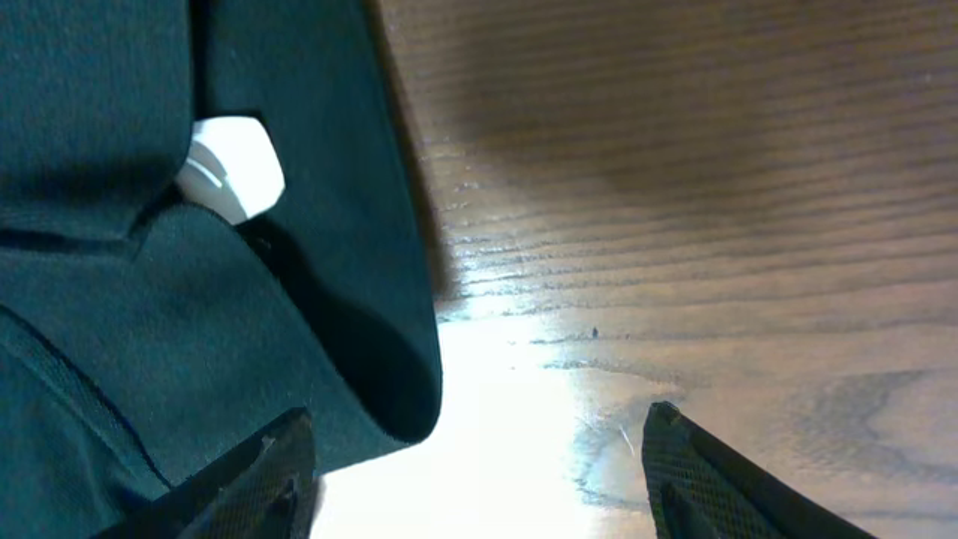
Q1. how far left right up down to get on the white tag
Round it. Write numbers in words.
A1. Left by eight centimetres, up by four centimetres

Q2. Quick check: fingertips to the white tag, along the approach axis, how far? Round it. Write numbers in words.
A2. Eight centimetres

